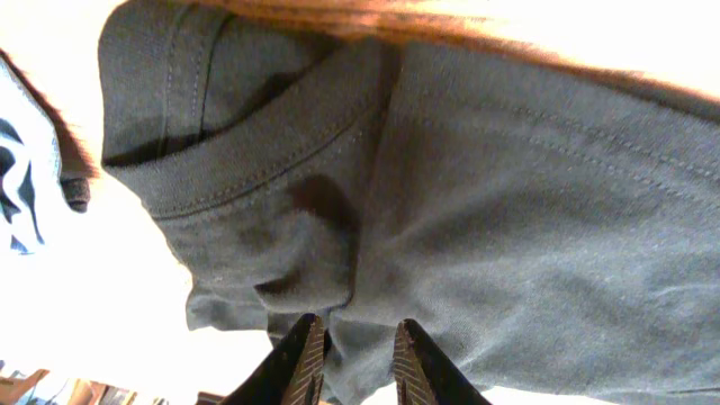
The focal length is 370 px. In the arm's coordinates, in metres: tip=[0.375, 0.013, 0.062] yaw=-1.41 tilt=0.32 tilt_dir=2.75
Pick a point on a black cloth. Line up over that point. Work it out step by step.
Black cloth: pixel (378, 183)
Going straight down, the gripper lands at: (385, 197)
Error right in the image ≈ -0.003 m
Error up in the image ≈ 0.005 m
Image right, in the arm's axes = (cos(yaw), sin(yaw)) = (cos(-1.41), sin(-1.41)) = (0.160, -0.987)
Image up, in the arm's axes = (-sin(yaw), cos(yaw)) = (0.987, 0.160)
Move = error right × image right + error up × image up = -0.003 × (0.160, -0.987) + 0.005 × (0.987, 0.160) = (0.004, 0.004) m
Target = tip + move = (0.375, 0.013) + (0.004, 0.004) = (0.379, 0.017) m
Distance to move = √(0.004² + 0.004²) = 0.006 m
Lined up before moving (within 0.02 m)? 0.006 < 0.02, so yes
